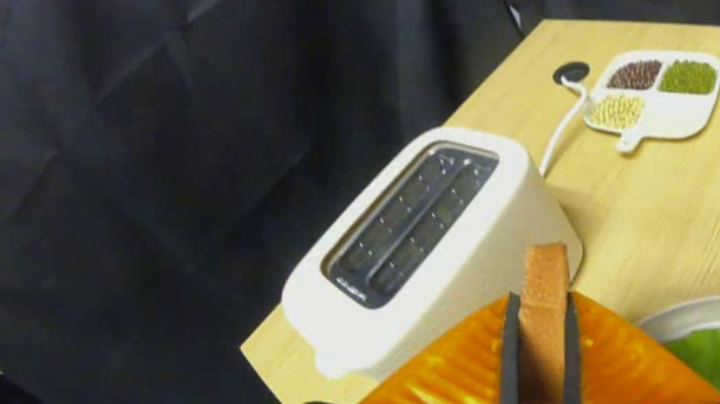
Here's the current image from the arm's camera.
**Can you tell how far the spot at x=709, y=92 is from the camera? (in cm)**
The depth is 36.9 cm.

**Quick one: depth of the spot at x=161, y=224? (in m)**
0.804 m or so.

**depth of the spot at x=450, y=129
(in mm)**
Estimated at 341 mm.

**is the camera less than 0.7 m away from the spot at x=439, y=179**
Yes

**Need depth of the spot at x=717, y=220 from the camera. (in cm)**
Estimated at 30.8 cm.

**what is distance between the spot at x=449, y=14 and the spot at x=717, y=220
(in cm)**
About 81.2 cm.

